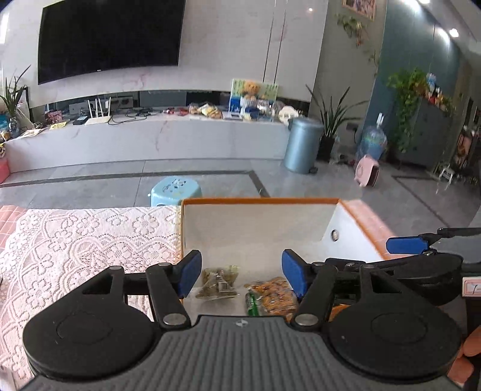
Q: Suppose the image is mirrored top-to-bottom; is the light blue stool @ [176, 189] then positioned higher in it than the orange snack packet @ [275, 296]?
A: No.
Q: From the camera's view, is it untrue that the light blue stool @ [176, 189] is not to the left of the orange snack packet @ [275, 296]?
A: Yes.
